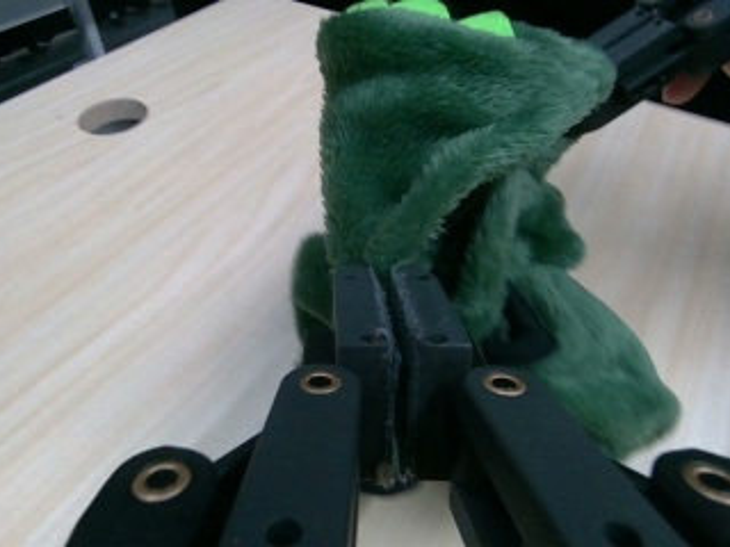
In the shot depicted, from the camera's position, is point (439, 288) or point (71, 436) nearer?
point (439, 288)

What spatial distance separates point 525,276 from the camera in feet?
0.510

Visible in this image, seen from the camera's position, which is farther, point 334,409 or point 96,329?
point 96,329

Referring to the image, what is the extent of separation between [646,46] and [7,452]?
0.283 m

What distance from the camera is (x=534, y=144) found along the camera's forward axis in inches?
5.13

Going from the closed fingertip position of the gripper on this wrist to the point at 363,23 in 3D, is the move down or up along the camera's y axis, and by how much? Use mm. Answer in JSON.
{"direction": "up", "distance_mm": 64}

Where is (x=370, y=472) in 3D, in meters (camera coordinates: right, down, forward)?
(0.001, 0.032, 0.080)

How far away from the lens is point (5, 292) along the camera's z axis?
0.806ft

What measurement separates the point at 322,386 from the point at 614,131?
37.3 centimetres

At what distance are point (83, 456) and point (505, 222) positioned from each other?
186 millimetres

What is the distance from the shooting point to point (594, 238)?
29.6 centimetres

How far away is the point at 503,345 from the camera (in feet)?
0.486

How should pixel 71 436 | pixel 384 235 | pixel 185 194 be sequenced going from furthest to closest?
pixel 185 194 > pixel 71 436 > pixel 384 235

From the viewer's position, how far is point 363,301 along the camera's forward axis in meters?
0.088

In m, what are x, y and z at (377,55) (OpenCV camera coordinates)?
(0.003, -0.051, 0.116)

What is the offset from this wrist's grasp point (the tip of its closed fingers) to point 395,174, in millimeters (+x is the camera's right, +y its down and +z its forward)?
(4, -32, 10)

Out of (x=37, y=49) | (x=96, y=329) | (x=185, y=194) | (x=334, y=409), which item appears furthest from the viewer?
(x=37, y=49)

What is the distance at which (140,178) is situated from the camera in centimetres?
30.9

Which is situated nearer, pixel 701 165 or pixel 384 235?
pixel 384 235

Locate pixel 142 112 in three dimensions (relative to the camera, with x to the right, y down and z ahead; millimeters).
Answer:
(-171, -123, 369)

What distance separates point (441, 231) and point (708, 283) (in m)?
0.224

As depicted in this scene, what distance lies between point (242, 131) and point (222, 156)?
31 millimetres

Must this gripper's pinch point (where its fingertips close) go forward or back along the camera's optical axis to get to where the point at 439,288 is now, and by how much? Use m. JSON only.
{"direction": "back", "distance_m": 0.021}

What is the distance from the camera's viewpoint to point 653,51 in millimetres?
171

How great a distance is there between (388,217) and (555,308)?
0.069 metres

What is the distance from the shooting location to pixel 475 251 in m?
0.127

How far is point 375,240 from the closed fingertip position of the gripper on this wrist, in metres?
0.016
